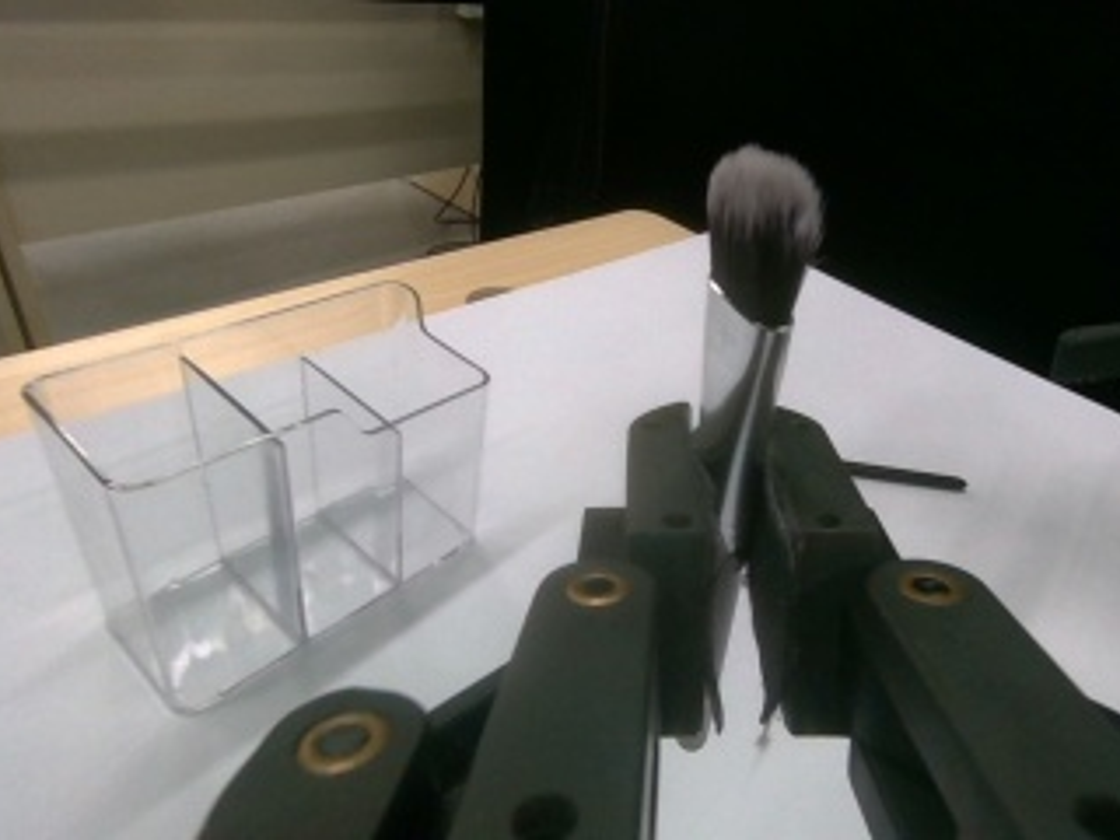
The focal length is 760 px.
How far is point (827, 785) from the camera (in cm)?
27.1
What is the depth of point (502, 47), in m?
1.304
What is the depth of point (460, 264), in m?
0.583
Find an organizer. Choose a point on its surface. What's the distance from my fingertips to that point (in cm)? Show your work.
Where the fingertips would meet: at (713, 470), depth ≈ 11.4 cm
Organizer: at (264, 446), depth ≈ 21.4 cm
Ahead = object depth - fingertip depth = 21.4 - 11.4 = 10.0 cm
Right of the fingertips ≈ -11.8 cm
Down from the fingertips ≈ 0.0 cm
Straight-line distance = √(ahead² + right² + down²) = √(10.0² + (-11.8)² + 0.0²) = 15.5 cm
